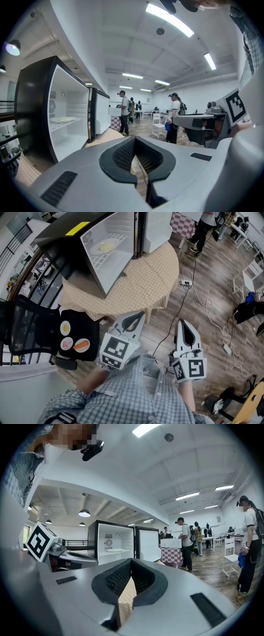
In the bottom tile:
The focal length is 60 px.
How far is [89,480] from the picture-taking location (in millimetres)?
1024

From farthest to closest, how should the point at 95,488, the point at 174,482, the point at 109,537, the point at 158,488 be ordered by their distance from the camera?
the point at 158,488
the point at 174,482
the point at 95,488
the point at 109,537

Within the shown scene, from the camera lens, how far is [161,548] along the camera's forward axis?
1.671 metres

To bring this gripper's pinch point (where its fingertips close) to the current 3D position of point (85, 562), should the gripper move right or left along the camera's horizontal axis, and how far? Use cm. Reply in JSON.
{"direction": "left", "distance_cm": 10.8}

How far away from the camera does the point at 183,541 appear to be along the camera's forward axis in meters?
1.411

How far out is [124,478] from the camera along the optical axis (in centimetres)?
188.8

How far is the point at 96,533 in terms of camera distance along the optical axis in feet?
1.328

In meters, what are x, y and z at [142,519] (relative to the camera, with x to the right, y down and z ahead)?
(0.969, -0.875, 5.786)

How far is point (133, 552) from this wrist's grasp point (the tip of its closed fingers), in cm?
58.3

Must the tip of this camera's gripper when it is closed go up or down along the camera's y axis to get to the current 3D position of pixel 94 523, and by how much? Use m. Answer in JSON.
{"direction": "up", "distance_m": 0.086}

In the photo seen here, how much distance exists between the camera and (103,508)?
4341mm

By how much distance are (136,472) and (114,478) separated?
1.119 m

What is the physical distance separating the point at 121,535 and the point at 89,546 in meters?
0.403

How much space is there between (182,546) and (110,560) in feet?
5.970

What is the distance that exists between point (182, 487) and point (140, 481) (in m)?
2.272

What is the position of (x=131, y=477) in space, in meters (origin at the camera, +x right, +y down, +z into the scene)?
(-0.036, -2.132, 2.183)

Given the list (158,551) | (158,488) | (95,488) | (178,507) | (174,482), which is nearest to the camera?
(158,551)

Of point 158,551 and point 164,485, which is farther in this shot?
point 164,485

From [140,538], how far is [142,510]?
191.0 centimetres

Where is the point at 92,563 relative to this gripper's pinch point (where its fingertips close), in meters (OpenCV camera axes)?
(-0.097, 0.040, 0.028)

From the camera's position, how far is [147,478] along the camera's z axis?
230.2 centimetres

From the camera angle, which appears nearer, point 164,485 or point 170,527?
point 164,485

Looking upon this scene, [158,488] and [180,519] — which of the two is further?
[158,488]

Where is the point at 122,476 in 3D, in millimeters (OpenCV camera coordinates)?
(-351, -1820, 1828)

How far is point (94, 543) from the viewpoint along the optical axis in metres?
0.387

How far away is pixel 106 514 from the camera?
16.883 feet

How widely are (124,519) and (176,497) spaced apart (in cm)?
446.2
